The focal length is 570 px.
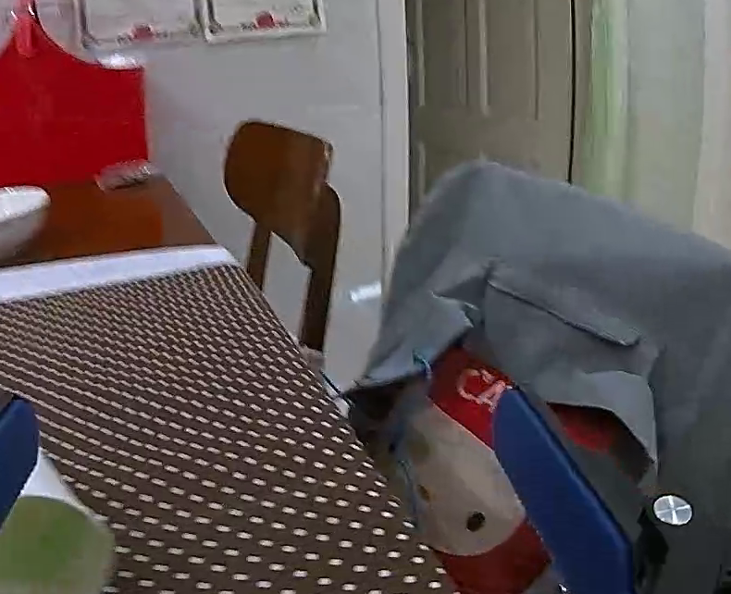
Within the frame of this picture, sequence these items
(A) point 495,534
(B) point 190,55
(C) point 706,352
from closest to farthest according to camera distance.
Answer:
(C) point 706,352, (A) point 495,534, (B) point 190,55

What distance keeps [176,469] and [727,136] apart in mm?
1855

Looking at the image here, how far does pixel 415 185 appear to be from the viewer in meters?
2.35

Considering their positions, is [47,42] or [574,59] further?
[574,59]

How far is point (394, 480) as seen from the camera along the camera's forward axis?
22.70 inches

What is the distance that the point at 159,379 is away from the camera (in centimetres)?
38.3

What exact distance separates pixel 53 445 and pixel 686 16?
6.453 feet

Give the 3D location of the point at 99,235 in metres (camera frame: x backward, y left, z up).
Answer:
(-0.668, 0.335, 0.075)

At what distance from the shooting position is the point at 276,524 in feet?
0.89

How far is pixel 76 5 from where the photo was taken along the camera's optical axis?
967 millimetres

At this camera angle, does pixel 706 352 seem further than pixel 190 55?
No

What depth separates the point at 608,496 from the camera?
84mm

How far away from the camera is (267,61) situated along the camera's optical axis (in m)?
1.21

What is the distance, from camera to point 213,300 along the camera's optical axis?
1.658 ft

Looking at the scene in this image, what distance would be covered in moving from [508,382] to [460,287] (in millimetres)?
107

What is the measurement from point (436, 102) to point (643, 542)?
93.25 inches

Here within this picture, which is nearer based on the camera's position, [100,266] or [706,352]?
[706,352]

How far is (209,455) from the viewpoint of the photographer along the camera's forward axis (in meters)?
0.32

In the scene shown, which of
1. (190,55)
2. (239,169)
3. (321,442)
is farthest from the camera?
(190,55)

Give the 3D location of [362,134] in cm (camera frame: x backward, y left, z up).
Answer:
(-138.1, 0.2, 40.0)

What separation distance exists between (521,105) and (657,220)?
1.71 metres

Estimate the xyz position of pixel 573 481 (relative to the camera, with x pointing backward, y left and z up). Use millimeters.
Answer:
(-90, -36, -31)

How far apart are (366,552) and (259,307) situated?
282 mm
